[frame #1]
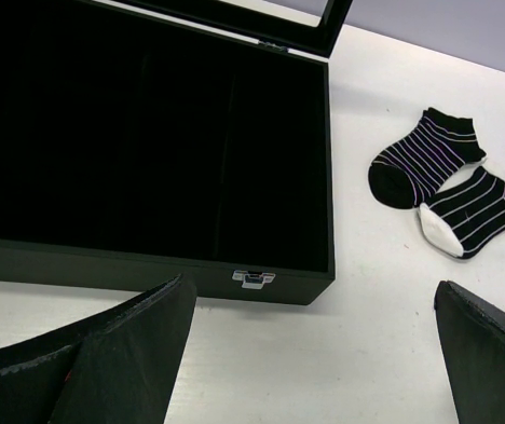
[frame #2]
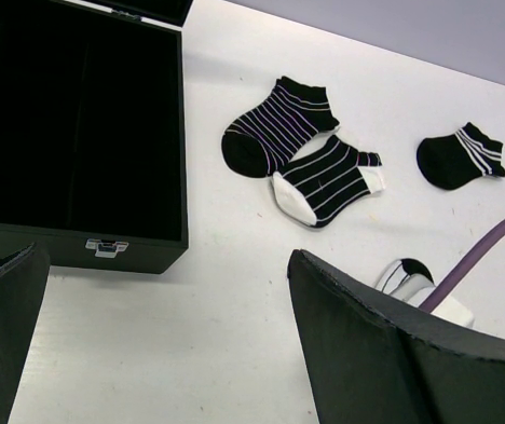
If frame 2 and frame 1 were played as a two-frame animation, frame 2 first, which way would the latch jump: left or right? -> Right
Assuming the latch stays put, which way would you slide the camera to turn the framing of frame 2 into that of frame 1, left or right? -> Left
